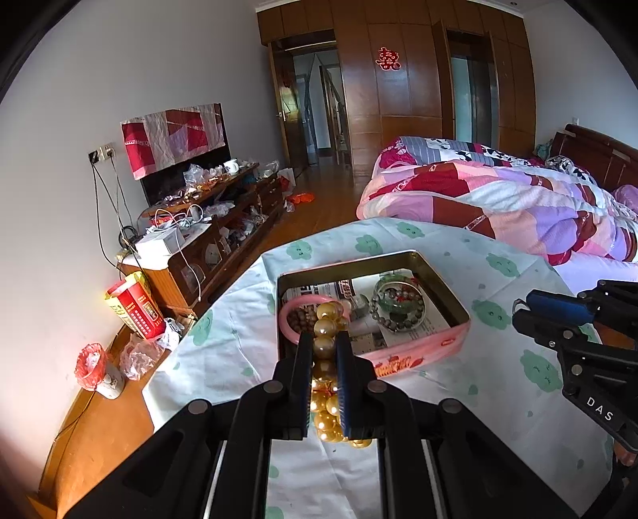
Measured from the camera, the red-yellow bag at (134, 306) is 96.4 centimeters away.
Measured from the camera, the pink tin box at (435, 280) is 28.9 centimeters away.
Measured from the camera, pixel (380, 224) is 47.5 centimeters away.
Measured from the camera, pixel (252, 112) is 213.8 centimeters away.
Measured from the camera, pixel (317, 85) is 355.2 centimeters away.
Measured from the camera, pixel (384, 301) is 29.9 centimeters away.
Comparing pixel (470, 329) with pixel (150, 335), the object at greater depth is pixel (150, 335).
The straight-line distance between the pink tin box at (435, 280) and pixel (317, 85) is 480.2 centimeters.
